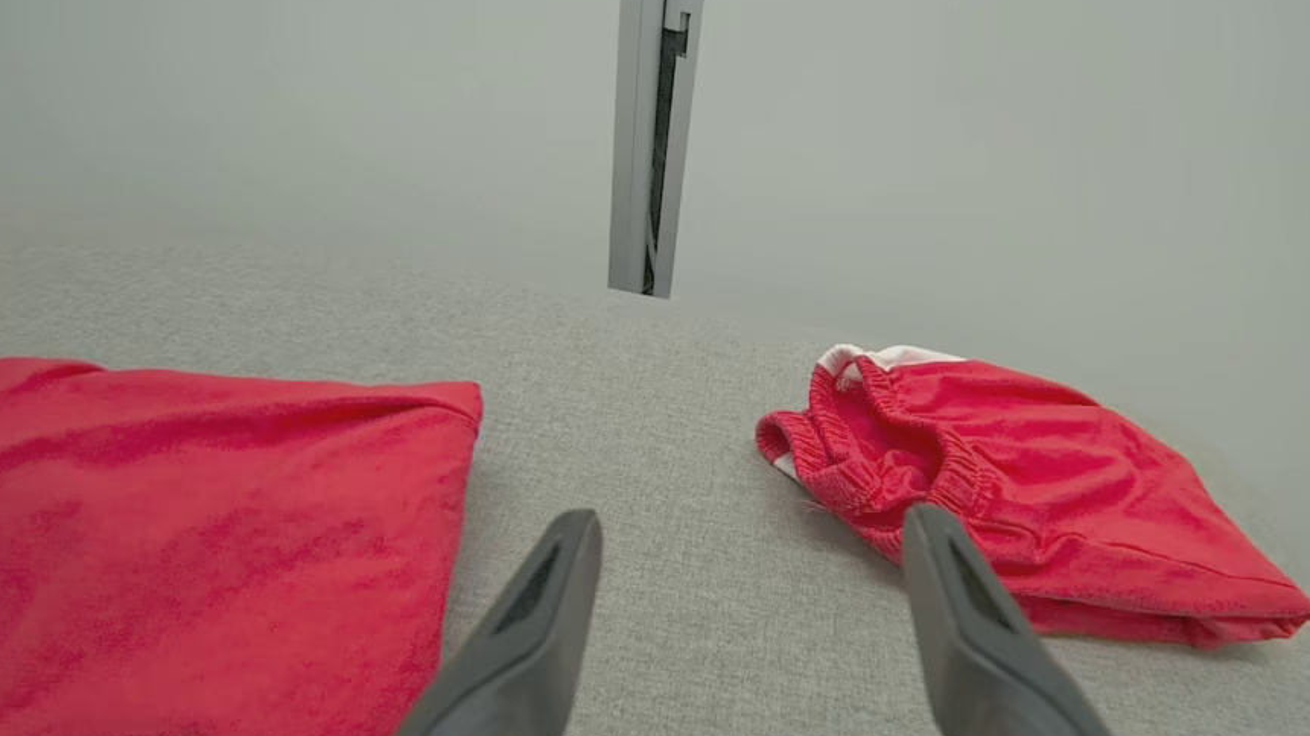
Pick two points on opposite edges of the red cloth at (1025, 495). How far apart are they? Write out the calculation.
Actual size ≈ 19.7 cm
Endpoints: (810, 390), (1297, 629)
Size in pixels = √((1297 - 810)² + (629 - 390)²) = 542 px
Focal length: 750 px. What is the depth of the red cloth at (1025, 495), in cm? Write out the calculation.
Depth = focal length × actual size / size in pixels = 750 × 19.7 / 542 = 27.3 cm
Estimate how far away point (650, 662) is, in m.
0.224
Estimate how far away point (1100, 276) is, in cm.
60.1
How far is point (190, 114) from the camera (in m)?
0.561
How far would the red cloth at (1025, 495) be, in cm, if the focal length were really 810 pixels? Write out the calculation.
Depth = focal length × actual size / size in pixels = 810 × 19.7 / 542 = 29.4 cm
